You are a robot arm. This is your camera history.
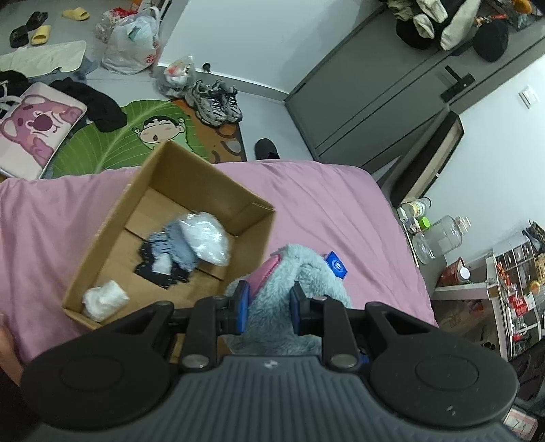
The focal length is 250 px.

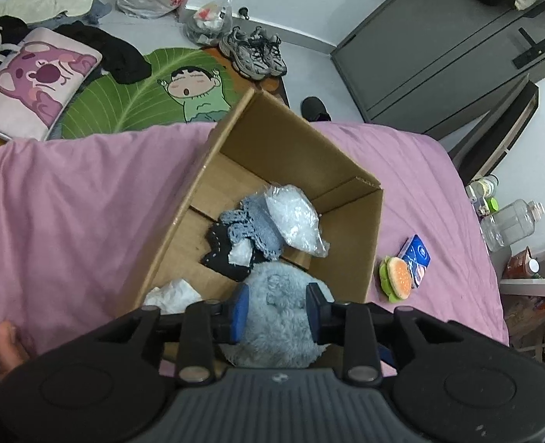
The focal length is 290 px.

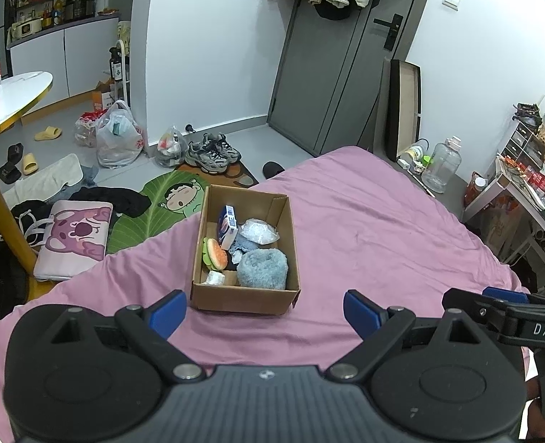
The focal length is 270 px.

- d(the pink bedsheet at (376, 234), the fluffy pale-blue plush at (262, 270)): 13in
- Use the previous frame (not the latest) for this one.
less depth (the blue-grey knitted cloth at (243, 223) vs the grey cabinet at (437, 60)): the blue-grey knitted cloth
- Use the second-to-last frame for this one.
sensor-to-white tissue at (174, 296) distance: 7in
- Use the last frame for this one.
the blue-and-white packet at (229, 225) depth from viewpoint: 17in
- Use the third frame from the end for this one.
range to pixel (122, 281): 9in
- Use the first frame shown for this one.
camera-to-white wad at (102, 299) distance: 7in
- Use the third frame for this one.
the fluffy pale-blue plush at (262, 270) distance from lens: 15in
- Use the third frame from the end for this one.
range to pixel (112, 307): 8in
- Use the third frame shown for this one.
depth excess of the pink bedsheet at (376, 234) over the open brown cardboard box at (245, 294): 9in
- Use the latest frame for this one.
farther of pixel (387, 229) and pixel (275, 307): pixel (387, 229)
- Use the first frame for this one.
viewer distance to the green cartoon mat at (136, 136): 32in
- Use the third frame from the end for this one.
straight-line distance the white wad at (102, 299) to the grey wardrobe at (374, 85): 55in
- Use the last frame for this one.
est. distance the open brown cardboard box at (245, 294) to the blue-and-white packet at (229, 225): 5in
